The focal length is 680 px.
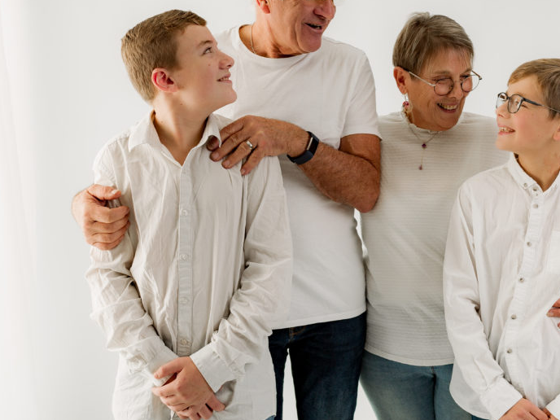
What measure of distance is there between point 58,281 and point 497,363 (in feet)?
6.75

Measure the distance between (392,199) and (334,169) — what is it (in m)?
0.21

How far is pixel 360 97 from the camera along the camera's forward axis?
6.19ft

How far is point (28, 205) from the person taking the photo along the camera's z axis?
9.60ft

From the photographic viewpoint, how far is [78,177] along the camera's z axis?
9.88ft

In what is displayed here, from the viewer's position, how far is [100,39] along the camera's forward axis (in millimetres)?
2932

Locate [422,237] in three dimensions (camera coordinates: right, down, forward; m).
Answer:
(0.39, 0.07, 1.83)

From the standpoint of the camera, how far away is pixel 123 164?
162cm

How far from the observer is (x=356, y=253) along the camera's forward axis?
1.91 meters

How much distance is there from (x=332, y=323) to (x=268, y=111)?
1.99 feet

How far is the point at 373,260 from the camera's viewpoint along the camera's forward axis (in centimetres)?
190

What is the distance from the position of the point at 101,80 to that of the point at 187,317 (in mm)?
1690

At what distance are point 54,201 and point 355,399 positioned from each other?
170 cm

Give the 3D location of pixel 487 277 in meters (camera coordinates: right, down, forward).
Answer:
(0.52, 0.17, 1.67)

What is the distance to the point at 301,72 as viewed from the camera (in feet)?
6.14

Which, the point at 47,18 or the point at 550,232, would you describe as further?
the point at 47,18

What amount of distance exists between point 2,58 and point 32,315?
103 cm

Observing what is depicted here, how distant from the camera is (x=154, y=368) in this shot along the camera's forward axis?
61.0 inches

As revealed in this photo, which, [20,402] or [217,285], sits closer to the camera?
[217,285]

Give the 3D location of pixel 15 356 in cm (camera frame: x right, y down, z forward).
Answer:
(-102, 57, 274)

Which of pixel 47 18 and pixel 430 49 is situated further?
pixel 47 18
